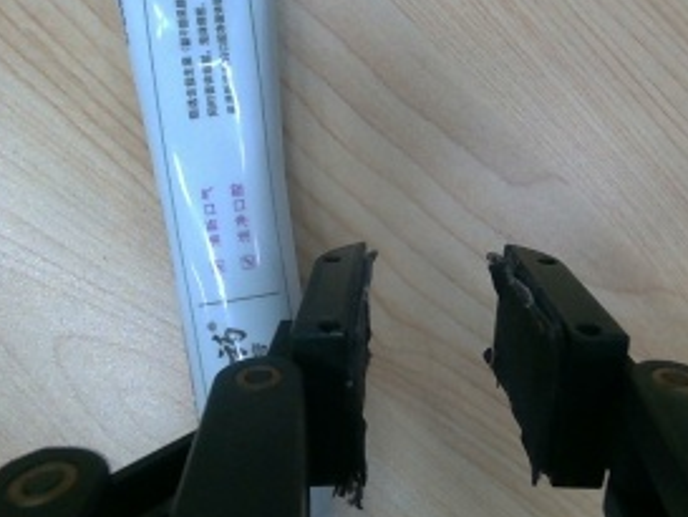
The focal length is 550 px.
1. Depth to point x=527, y=225, please. Answer in a sentence.
The distance between the lens and point x=527, y=225 is 16.6 centimetres.
2. Depth to point x=104, y=397, please. Answer in a sentence.
The distance between the lens and point x=104, y=397 is 15.1 centimetres.
3. Depth to point x=623, y=54, please. Answer in a sentence.
The distance between the lens and point x=623, y=54 is 16.8 centimetres.
